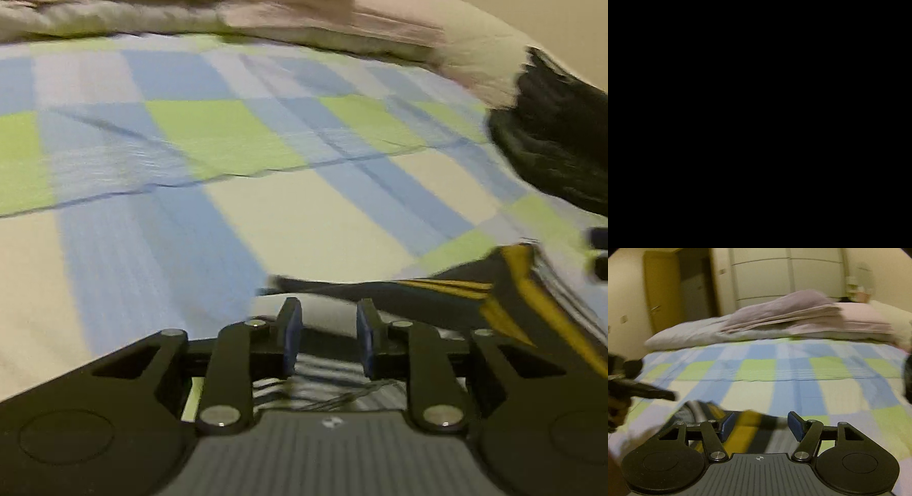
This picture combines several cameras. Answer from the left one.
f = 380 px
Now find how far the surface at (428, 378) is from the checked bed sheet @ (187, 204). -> Around 285 millimetres.
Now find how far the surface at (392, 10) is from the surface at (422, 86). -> Around 223 millimetres.
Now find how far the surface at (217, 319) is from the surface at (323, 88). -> Around 513 millimetres.
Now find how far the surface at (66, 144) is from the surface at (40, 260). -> Around 152 millimetres.
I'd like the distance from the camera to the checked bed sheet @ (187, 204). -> 320 millimetres.
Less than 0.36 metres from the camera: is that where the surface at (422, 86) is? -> No.
